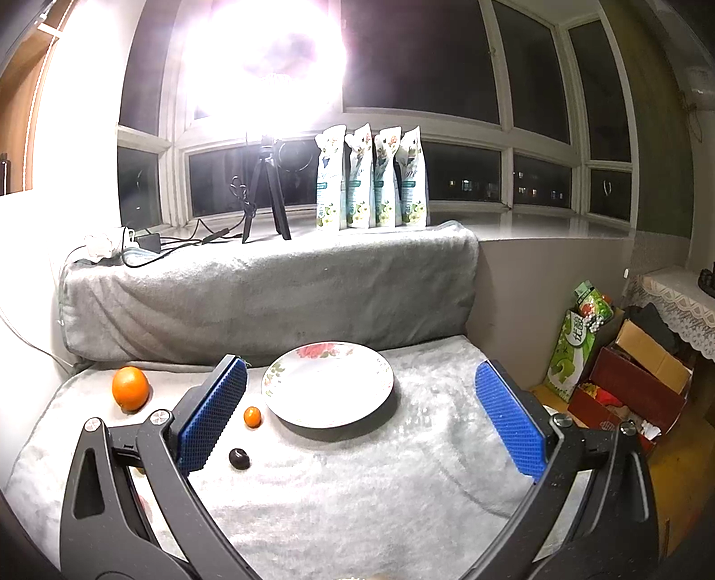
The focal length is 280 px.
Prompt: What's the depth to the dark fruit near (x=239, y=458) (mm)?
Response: Approximately 246 millimeters

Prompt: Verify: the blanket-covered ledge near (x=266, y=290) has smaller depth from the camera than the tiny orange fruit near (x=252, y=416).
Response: No

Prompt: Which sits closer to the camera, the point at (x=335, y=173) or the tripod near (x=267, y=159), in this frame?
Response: The tripod near (x=267, y=159)

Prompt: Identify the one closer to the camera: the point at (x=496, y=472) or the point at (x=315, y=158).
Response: The point at (x=496, y=472)

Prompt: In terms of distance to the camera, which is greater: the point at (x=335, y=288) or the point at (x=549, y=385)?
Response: The point at (x=549, y=385)

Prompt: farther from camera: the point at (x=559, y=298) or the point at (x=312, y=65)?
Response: The point at (x=559, y=298)

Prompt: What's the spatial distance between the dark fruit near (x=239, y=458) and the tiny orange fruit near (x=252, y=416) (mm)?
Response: Approximately 70 millimeters

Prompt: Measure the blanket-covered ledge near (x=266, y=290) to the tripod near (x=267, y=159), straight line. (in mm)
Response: Approximately 244 millimeters

